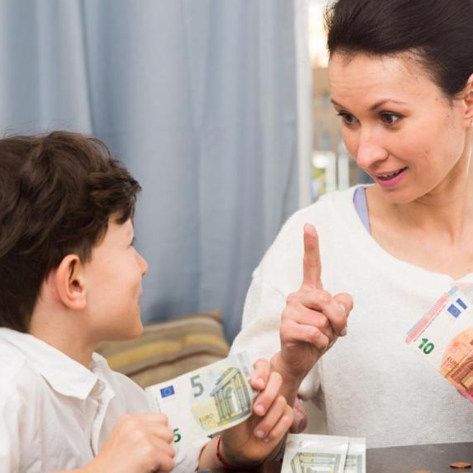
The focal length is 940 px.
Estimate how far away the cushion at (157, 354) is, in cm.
258.0
